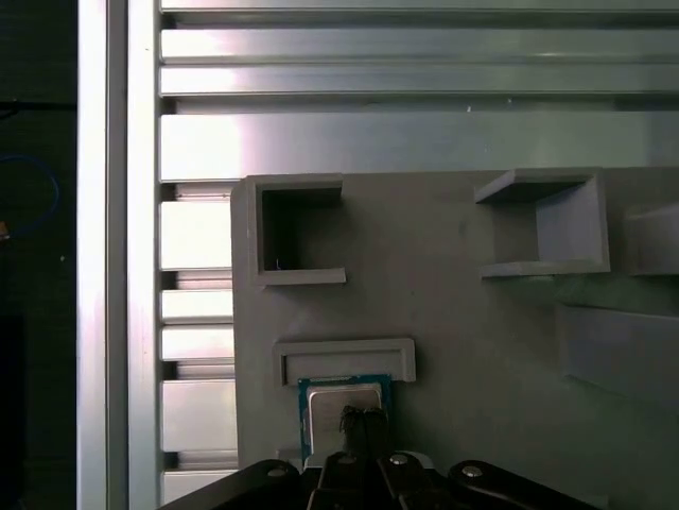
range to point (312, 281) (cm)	14
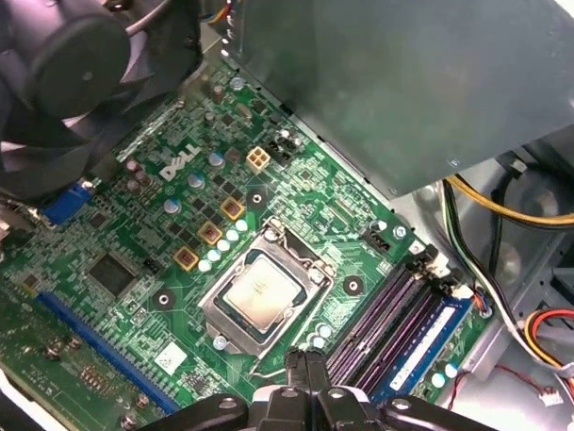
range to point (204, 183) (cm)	21
